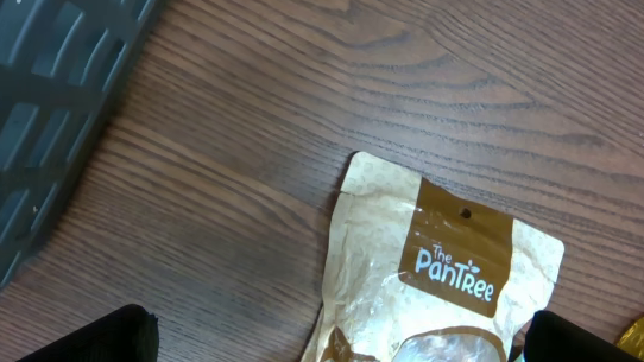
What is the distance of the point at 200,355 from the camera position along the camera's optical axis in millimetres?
238

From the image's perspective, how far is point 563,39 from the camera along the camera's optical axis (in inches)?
9.44

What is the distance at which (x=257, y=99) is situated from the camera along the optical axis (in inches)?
9.09

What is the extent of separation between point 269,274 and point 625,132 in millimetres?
249

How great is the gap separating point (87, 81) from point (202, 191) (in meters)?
0.083

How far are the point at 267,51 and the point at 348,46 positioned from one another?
0.048 m

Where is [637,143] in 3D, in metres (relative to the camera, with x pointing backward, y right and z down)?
(-0.246, 0.209, -0.025)

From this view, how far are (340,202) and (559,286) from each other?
161mm

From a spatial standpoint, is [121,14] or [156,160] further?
[156,160]

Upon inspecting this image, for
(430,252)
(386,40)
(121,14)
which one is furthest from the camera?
(386,40)

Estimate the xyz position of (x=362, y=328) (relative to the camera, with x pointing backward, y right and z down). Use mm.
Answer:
(-207, 22, 80)

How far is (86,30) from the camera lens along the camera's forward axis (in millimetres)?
157

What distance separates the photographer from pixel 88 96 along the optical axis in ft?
0.611

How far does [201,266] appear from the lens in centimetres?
23.5

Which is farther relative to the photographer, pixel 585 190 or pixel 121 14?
pixel 585 190

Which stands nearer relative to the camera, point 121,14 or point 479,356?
point 121,14

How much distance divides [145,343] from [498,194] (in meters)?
0.218

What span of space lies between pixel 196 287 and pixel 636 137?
11.78 inches

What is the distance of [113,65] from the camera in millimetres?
193

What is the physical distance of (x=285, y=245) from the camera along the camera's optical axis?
0.237m

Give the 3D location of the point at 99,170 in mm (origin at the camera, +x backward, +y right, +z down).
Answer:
(-228, -129, -6)

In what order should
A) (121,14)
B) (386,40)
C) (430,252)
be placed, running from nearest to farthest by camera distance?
(121,14) < (430,252) < (386,40)

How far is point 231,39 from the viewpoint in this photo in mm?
228
